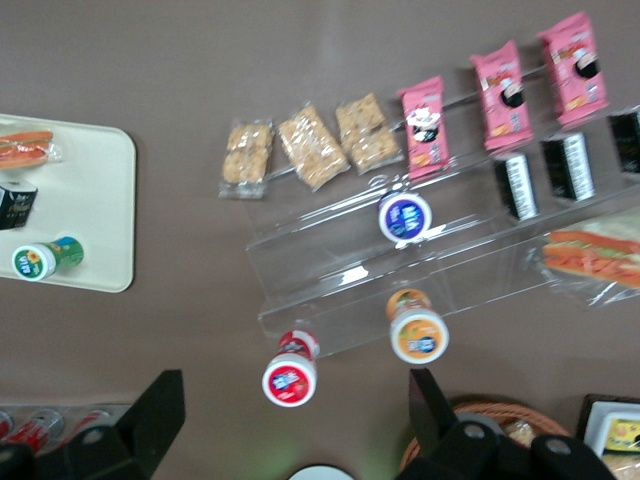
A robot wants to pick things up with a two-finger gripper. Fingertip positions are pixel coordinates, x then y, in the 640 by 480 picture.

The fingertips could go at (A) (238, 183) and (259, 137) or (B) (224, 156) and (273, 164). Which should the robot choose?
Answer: B

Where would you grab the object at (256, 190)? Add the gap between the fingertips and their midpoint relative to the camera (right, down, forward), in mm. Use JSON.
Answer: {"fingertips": [[221, 155], [275, 161]], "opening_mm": 81, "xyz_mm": [-112, -121, 569]}

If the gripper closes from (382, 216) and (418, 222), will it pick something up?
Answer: No

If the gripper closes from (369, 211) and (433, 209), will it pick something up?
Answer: Yes

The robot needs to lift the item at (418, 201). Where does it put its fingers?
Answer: [[377, 237], [424, 191]]

